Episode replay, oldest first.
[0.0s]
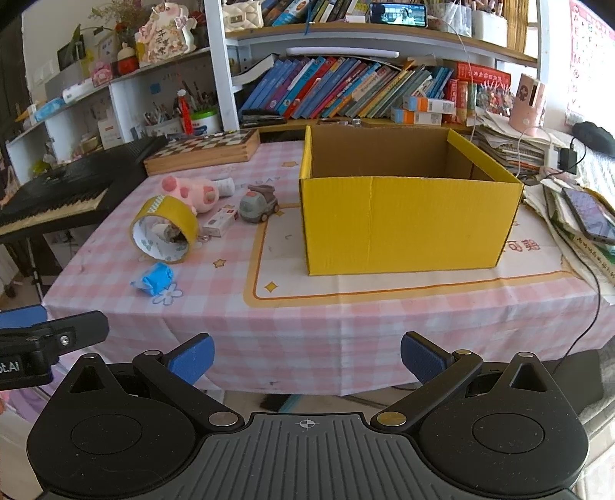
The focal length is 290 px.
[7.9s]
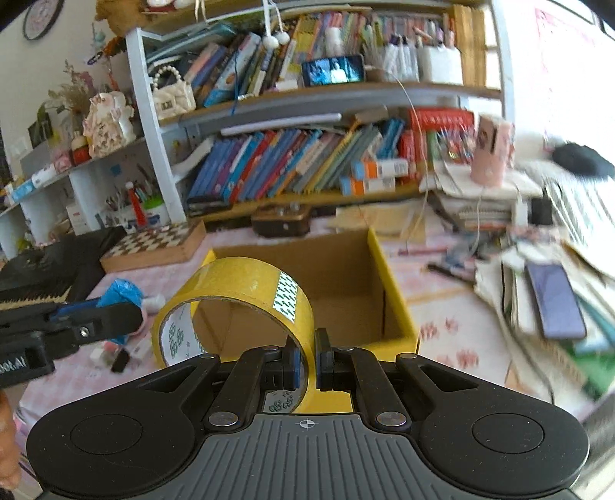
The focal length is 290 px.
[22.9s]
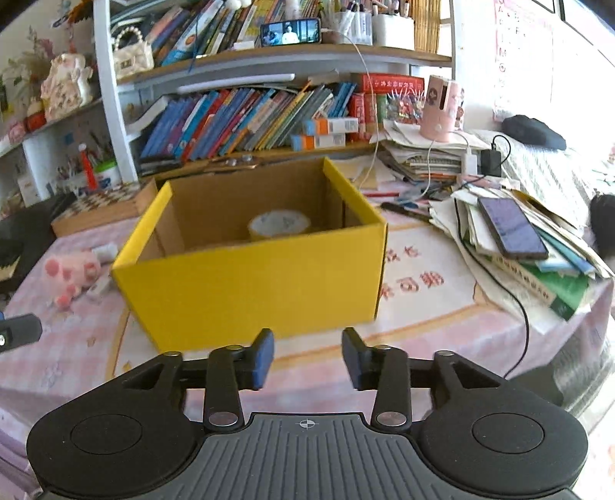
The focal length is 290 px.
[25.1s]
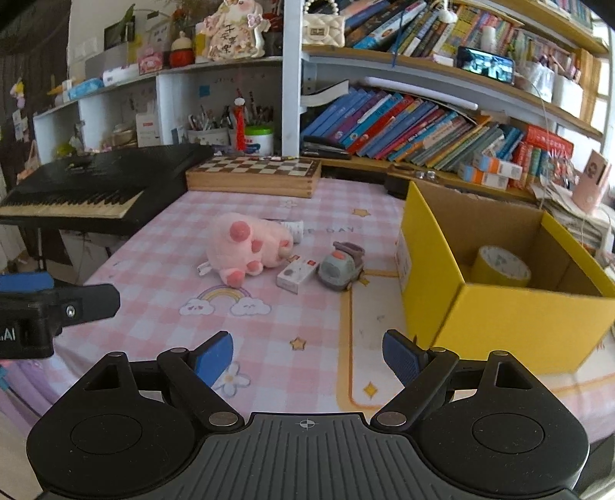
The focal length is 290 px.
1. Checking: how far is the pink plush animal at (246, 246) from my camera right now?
In camera coordinates, the pink plush animal at (246, 246) has a depth of 322 millimetres.
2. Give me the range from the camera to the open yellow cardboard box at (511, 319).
Relative to the camera, the open yellow cardboard box at (511, 319) sits at a depth of 186 millimetres.
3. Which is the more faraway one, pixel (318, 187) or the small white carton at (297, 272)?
Of pixel (318, 187) and the small white carton at (297, 272), the more distant from the viewpoint is pixel (318, 187).
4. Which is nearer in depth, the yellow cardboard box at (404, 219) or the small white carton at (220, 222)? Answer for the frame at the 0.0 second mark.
Depth-wise, of the yellow cardboard box at (404, 219) and the small white carton at (220, 222), the nearer is the yellow cardboard box.
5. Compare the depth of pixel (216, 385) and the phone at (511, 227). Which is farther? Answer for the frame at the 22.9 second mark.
Seen from the camera, of pixel (216, 385) and the phone at (511, 227) the further one is the phone at (511, 227).
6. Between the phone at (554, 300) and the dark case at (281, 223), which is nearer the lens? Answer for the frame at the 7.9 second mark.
Depth-wise, of the dark case at (281, 223) and the phone at (554, 300), the nearer is the phone.
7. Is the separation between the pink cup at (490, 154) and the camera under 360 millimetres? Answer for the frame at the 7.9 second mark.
nope
